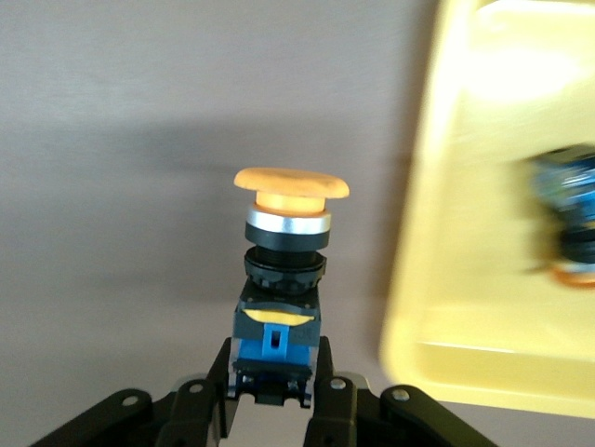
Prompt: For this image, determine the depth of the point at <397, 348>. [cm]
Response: Depth: 22.8 centimeters.

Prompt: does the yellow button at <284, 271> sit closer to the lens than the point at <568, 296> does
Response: yes

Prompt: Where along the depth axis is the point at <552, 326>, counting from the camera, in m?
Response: I'd say 0.247 meters.

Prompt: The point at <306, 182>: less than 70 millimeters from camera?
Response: no

